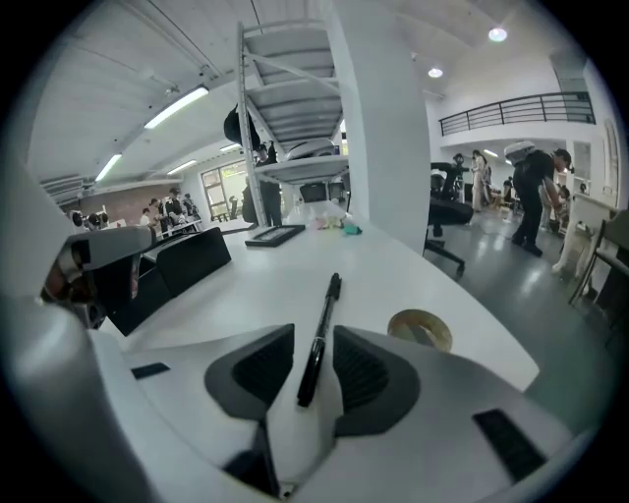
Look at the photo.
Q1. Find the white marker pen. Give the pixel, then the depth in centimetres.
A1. This image doesn't seem to have a white marker pen in it.

Q2. Locate a black pen with one point.
A2. (x=330, y=300)

Q3. depth from camera for the point at (x=347, y=180)
Answer in a sentence.
A3. Relative to the camera, the point at (x=347, y=180) sits at a depth of 148.6 centimetres.

Q4. Give me the depth of the point at (x=348, y=268). Answer in a sentence.
A4. The point at (x=348, y=268) sits 23.0 centimetres from the camera.

